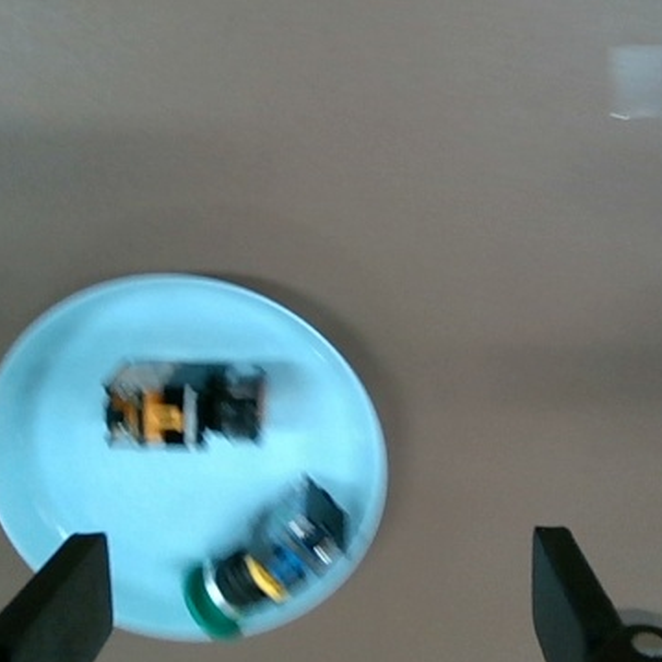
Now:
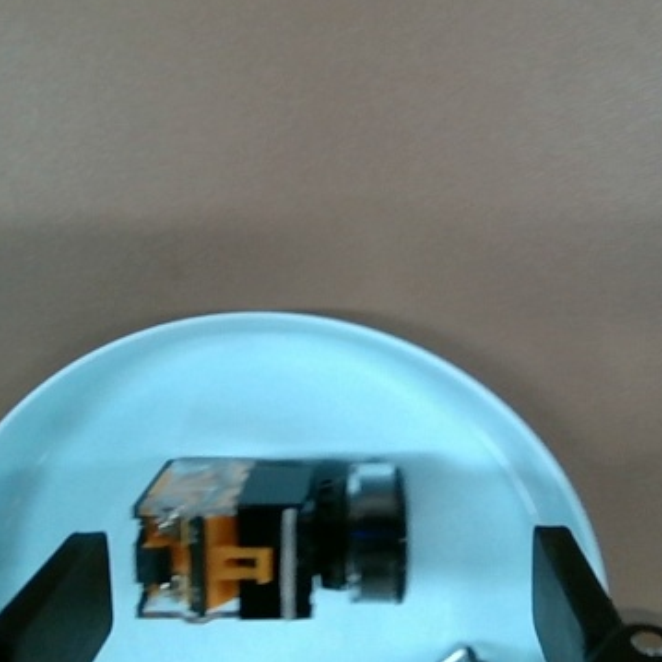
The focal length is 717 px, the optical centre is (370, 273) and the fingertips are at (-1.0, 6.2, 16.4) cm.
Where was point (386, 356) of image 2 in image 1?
[256, 304]
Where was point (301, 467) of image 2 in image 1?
[204, 368]
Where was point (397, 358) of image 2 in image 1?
[262, 306]
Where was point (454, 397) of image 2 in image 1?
[300, 330]
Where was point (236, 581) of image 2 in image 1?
[164, 430]
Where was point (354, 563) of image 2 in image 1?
[228, 421]
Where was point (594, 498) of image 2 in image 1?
[386, 393]
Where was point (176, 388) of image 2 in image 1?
[131, 317]
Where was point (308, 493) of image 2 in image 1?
[205, 382]
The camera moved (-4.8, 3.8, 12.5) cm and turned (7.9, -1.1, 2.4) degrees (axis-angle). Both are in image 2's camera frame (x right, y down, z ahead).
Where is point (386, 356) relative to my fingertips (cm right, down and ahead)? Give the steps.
Match in image 1: (256, 304)
Lens distortion: small
With the camera's turn undone = (256, 304) rotated by (-7.9, 1.1, -2.4) degrees = (272, 409)
Parallax in x = 272 - 386 = -114 px
Pixels from centre = 272 - 370 = -98 px
Depth = (focal length * move right - pixels from centre * move ahead) / parallax = (717 * (-4.8) - (-98) * 12.5) / (-114) = (-3441.6 - (-1225)) / (-114) = -2216.6 / (-114) = 19.4 cm
Right of the camera = (x - centre x) * depth / focal length = (386 - 370) * 19.4 / 717 = 0.4 cm
Down from the camera = (y - centre y) * depth / focal length = (356 - 273) * 19.4 / 717 = 2.2 cm
Offset = (right, down, depth) - fingertips = (0.4, 2.2, 19.4) - (-1.0, 6.2, 16.4) = (1.4, -4.0, 3.0) cm
Would closing now pinch that exact spot? no
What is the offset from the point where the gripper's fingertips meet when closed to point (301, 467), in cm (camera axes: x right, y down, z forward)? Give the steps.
Match in image 1: (204, 368)
Lens distortion: small
With the camera's turn undone = (204, 368) rotated by (-7.9, 1.1, -2.4) degrees = (220, 477)
Parallax in x = 220 - 301 = -81 px
Pixels from centre = 220 - 370 = -150 px
Depth = (focal length * move right - pixels from centre * move ahead) / parallax = (717 * (-4.8) - (-150) * 12.5) / (-81) = (-3441.6 - (-1875)) / (-81) = -1566.6 / (-81) = 19.3 cm
Right of the camera = (x - centre x) * depth / focal length = (301 - 370) * 19.3 / 717 = -1.9 cm
Down from the camera = (y - centre y) * depth / focal length = (467 - 273) * 19.3 / 717 = 5.2 cm
Offset = (right, down, depth) - fingertips = (-1.9, 5.2, 19.3) - (-1.0, 6.2, 16.4) = (-0.9, -1.0, 2.9) cm
Would closing now pinch that exact spot? no
